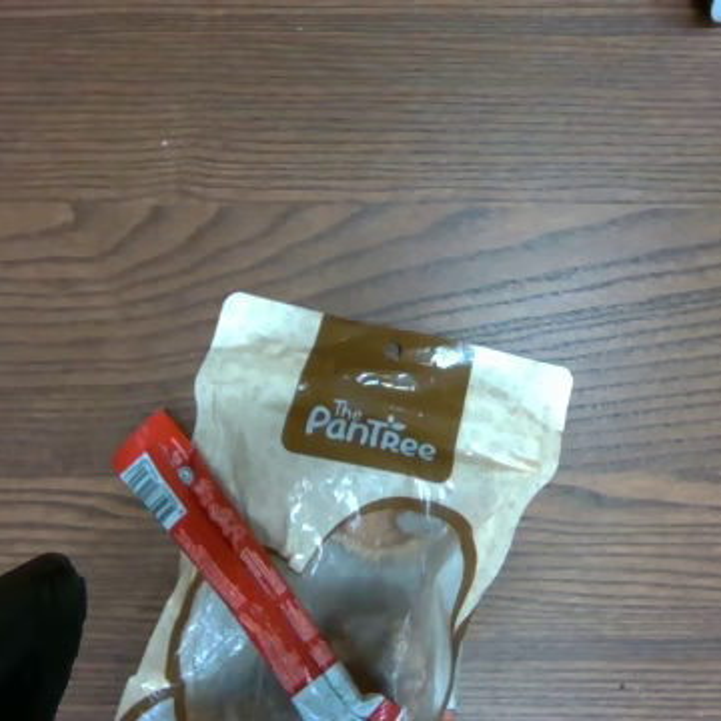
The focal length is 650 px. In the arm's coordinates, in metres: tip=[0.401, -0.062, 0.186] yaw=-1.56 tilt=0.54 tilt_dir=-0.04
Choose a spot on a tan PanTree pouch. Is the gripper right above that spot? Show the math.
Tan PanTree pouch: pixel (377, 433)
Where the gripper would land: (402, 483)
Error right in the image ≈ -0.010 m
Error up in the image ≈ 0.019 m
Image right, in the arm's axes = (cos(yaw), sin(yaw)) = (cos(-1.56), sin(-1.56)) = (0.011, -1.000)
Image up, in the arm's axes = (-sin(yaw), cos(yaw)) = (1.000, 0.011)
Move = error right × image right + error up × image up = -0.010 × (0.011, -1.000) + 0.019 × (1.000, 0.011) = (0.019, 0.010) m
Target = tip + move = (0.401, -0.062) + (0.019, 0.010) = (0.420, -0.052) m
Distance to move = √(0.019² + 0.010²) = 0.021 m
Lined up (within 0.02 m)? 0.021 ≥ 0.02, so no
